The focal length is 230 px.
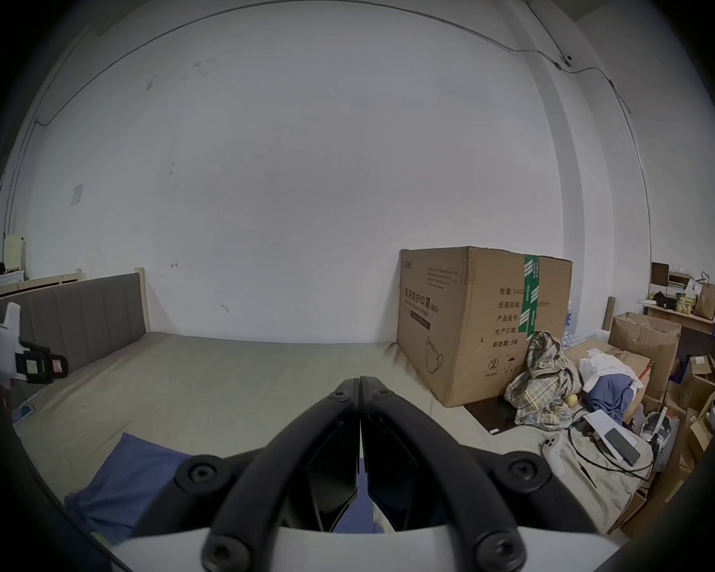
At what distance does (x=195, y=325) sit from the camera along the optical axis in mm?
1063

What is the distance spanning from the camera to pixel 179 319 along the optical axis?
1.043 meters

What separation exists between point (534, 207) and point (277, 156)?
1.703m

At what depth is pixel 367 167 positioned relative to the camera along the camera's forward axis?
106.9cm

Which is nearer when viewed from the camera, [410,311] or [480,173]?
[410,311]

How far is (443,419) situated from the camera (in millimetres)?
552

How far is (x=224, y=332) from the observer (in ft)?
3.578

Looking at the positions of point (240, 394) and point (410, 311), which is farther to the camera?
point (410, 311)

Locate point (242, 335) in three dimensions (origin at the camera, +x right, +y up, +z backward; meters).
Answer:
(-0.621, -0.271, -1.105)

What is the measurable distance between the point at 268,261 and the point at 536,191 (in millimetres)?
1838

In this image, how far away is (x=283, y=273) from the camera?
109.3 cm

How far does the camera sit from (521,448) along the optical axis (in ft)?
1.228

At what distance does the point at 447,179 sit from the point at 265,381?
132.6cm

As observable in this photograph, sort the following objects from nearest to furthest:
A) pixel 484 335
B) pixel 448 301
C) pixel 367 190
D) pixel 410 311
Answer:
pixel 484 335, pixel 448 301, pixel 410 311, pixel 367 190

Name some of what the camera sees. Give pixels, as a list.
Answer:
- shirt [133, 480]

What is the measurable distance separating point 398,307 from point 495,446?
842 mm

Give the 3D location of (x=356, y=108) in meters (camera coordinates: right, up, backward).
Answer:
(-0.011, 0.993, -1.011)

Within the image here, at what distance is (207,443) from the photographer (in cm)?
38.6
